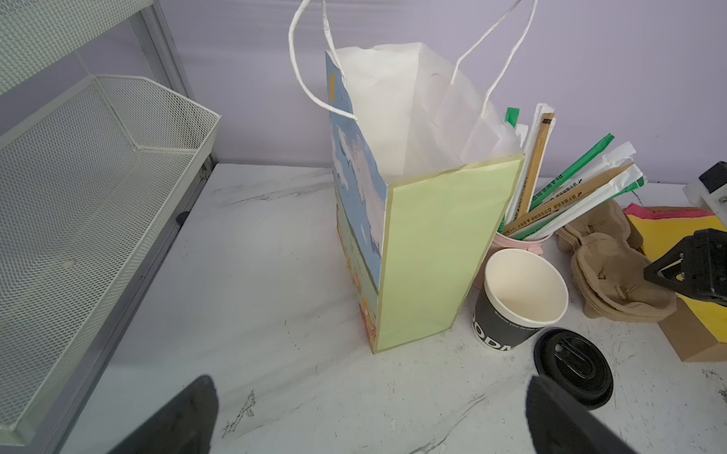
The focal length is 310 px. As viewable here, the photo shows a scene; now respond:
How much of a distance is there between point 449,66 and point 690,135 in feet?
1.92

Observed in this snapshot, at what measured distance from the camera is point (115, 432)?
0.35 m

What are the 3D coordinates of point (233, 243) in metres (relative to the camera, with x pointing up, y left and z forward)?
(-0.025, 0.209, 0.507)

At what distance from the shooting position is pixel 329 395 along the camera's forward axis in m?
0.37

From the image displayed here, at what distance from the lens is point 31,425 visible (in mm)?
207

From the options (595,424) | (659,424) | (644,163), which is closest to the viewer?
(595,424)

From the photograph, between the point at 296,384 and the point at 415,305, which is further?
the point at 296,384

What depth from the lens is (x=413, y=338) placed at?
0.40 metres

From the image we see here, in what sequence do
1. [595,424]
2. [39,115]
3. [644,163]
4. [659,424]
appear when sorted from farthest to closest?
[644,163]
[659,424]
[39,115]
[595,424]

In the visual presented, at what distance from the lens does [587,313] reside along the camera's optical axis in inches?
16.69

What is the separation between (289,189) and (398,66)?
0.31m

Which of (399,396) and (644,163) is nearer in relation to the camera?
(399,396)

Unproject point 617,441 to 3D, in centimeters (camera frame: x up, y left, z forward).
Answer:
(-4.4, -5.6, 6.6)

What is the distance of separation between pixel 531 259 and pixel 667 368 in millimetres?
234

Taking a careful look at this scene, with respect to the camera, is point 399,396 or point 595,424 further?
point 399,396

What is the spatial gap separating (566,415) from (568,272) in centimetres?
48.7

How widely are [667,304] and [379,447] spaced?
15.34 inches

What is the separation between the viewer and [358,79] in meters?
0.36

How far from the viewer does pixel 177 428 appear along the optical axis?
79 mm

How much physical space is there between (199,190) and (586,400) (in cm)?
66.9

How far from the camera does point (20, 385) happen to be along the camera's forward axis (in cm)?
25.3

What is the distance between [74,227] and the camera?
0.35 meters

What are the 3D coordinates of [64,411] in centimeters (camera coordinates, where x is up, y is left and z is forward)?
(-18.9, 32.8, 35.6)
